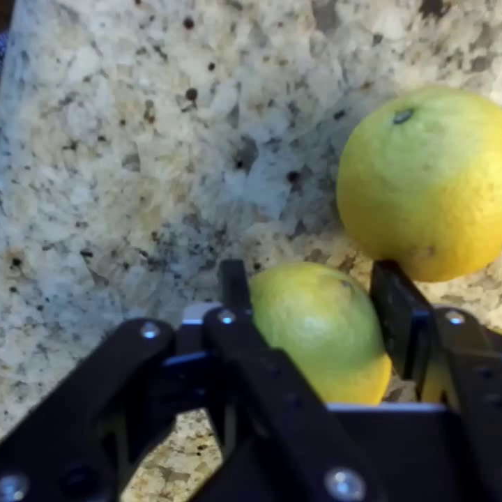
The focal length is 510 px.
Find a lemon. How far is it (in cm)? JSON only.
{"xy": [434, 162], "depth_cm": 14.1}
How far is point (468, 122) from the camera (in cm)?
14.2
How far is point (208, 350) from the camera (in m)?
0.119
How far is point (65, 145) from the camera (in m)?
0.176
